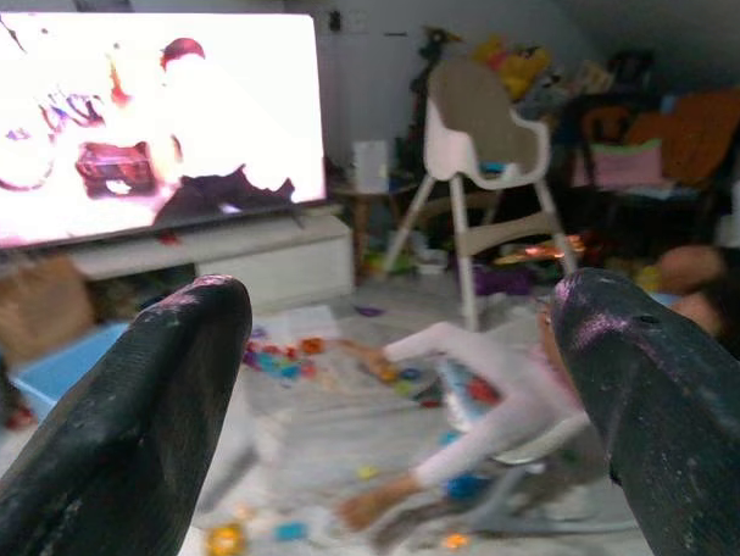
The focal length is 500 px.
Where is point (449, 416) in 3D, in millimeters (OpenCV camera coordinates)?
(208, 364, 1295)

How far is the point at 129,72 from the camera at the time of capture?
145.2cm

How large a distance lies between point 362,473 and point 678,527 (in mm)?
1153

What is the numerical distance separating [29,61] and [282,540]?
140.5cm

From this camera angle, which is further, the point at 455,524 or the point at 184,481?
the point at 455,524

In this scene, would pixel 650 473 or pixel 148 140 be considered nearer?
pixel 650 473

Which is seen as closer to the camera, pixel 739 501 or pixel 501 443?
pixel 739 501

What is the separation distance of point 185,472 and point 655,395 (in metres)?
0.067

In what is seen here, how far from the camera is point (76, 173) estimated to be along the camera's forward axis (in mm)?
1510

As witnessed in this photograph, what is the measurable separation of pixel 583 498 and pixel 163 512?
47.57 inches

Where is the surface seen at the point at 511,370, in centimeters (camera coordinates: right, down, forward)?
(30.0, 19.6, 104.7)

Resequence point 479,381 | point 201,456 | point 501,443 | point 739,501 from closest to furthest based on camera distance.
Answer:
point 739,501, point 201,456, point 501,443, point 479,381

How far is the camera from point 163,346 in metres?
0.068

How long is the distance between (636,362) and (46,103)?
1727 mm

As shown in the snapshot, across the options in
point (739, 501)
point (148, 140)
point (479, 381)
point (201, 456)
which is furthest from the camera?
point (148, 140)

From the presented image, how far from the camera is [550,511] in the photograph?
1047 mm

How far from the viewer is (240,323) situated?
97 millimetres

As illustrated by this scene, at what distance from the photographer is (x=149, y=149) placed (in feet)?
5.119

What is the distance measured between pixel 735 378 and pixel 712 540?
0.020m

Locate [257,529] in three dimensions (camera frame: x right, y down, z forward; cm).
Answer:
(-23.2, 52.1, 102.2)

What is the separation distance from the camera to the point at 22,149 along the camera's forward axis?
143.3 centimetres

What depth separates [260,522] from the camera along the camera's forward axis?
40.77 inches

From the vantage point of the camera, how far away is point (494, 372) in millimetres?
1064
